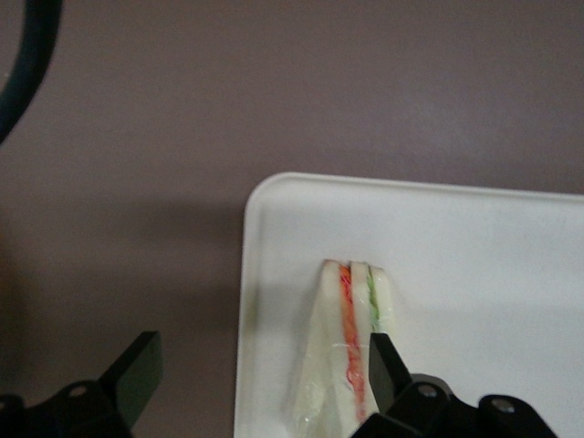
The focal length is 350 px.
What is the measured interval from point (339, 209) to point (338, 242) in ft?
0.082

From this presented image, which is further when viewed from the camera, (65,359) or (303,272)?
(65,359)

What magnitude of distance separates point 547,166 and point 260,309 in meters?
0.238

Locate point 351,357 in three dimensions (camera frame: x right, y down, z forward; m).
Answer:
(0.040, 0.093, 0.245)

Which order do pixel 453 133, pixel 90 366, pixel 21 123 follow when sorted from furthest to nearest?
pixel 90 366 > pixel 21 123 > pixel 453 133

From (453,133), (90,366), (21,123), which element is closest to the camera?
(453,133)

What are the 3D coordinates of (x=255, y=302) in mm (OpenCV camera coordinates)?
(-30, 62, 279)

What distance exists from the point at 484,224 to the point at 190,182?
0.734ft

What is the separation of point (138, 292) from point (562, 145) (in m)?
0.341

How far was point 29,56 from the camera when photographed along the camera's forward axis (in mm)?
257

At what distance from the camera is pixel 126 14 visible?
0.258 m

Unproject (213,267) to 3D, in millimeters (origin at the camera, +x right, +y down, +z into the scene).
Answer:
(-65, 35, 282)

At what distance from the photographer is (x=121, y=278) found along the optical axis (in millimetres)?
289

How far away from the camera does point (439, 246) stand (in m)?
0.265

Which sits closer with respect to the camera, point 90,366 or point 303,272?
point 303,272

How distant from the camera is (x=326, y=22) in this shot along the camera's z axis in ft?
0.818

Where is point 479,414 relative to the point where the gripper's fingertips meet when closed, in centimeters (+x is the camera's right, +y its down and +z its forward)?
(6.3, 0.0, -6.6)

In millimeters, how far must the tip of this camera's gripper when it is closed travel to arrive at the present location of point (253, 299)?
116

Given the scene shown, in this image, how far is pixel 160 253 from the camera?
0.930 feet

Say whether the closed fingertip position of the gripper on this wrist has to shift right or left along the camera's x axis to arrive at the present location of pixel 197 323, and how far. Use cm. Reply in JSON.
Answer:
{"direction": "left", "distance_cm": 6.7}

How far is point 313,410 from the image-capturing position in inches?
10.64

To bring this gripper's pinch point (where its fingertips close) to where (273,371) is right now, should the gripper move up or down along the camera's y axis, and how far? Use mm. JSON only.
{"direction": "down", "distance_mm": 68}

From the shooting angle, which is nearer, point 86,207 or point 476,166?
point 476,166

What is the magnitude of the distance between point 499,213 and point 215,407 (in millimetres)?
276

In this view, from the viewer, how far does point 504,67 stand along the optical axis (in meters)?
0.246

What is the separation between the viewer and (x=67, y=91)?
0.885 feet

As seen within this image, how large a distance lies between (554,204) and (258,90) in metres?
0.231
